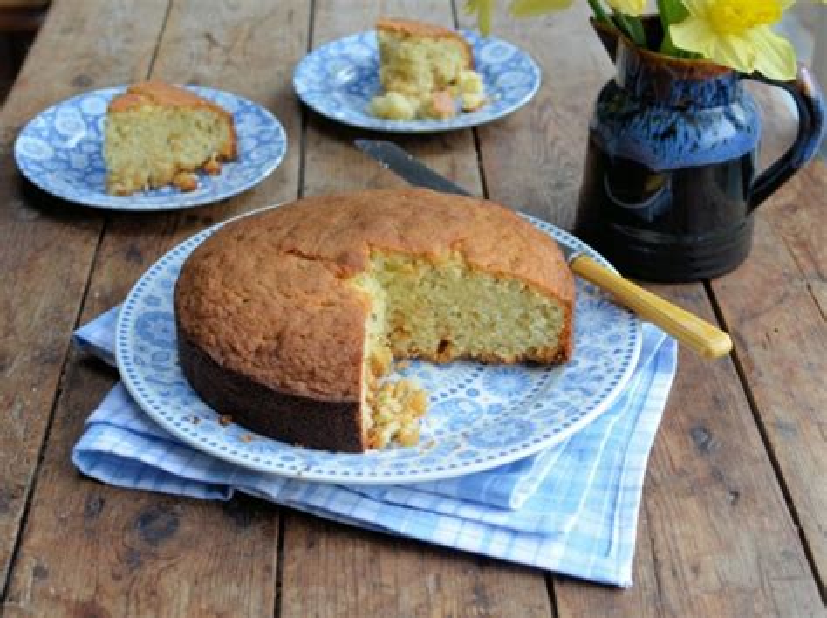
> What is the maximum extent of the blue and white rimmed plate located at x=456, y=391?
24.9 centimeters
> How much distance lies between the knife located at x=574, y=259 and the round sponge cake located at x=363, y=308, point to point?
15.5 centimeters
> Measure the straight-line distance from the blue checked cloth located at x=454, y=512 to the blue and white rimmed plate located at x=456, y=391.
10.0 centimeters
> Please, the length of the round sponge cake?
20.7 centimeters
